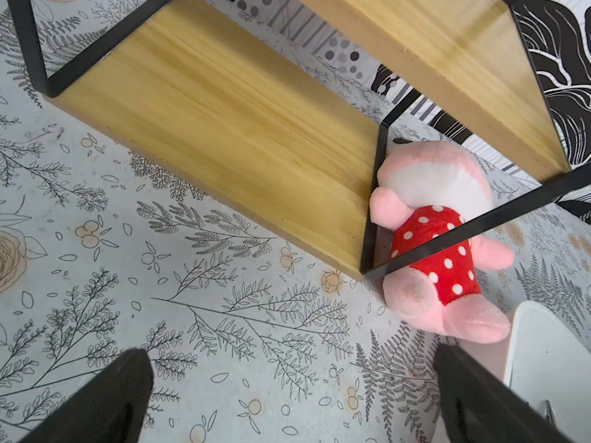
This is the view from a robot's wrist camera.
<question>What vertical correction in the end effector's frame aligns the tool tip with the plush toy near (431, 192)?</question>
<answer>45 mm down.</answer>
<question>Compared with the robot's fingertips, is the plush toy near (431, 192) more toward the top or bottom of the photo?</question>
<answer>Top.</answer>
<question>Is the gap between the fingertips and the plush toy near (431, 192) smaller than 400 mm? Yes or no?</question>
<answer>Yes.</answer>
